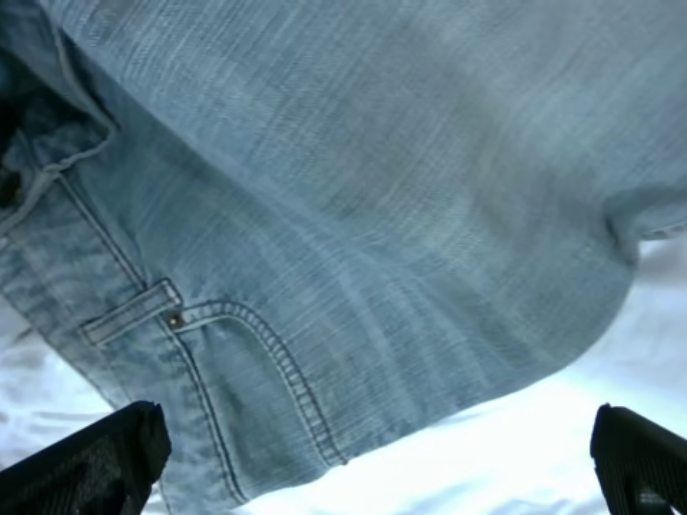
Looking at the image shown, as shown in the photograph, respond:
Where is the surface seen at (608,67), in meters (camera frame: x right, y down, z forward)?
(0.113, -0.081, 0.188)

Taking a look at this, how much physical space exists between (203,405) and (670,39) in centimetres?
27.6

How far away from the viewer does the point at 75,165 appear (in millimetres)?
247

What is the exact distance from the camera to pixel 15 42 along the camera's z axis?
0.233m

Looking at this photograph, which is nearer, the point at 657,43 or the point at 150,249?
the point at 657,43

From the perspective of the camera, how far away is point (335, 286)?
230mm

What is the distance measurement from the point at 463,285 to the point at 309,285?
0.074m

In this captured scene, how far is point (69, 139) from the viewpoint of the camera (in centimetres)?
24.4

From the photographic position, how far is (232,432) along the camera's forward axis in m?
0.248

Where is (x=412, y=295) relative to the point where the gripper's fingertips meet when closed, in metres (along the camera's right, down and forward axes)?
(0.027, -0.016, 0.128)

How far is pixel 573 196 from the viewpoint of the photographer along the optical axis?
19.8 cm

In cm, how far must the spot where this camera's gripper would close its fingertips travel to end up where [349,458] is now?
16.0

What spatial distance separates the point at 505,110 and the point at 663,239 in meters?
0.092

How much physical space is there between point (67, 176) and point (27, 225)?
3.5cm

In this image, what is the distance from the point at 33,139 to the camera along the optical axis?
0.248 m

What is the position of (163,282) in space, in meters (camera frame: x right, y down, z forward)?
(-0.091, 0.013, 0.244)

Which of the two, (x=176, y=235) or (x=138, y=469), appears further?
(x=176, y=235)

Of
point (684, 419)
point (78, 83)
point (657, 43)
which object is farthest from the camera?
point (78, 83)

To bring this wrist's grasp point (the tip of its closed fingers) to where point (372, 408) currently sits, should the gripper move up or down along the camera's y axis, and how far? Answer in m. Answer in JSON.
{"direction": "down", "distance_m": 0.042}

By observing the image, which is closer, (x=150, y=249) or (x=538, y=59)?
(x=538, y=59)

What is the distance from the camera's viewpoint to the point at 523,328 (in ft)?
0.705

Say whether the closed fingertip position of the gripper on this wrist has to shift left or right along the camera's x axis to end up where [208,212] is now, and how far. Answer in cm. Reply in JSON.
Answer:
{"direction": "left", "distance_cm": 7.4}

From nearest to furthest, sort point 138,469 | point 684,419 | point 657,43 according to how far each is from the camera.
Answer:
1. point 138,469
2. point 657,43
3. point 684,419

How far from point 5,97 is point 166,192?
0.093 meters

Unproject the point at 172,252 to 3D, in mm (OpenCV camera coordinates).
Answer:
(-86, -3, 242)

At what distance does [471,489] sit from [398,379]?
68 mm

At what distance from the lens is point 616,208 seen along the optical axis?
196 mm
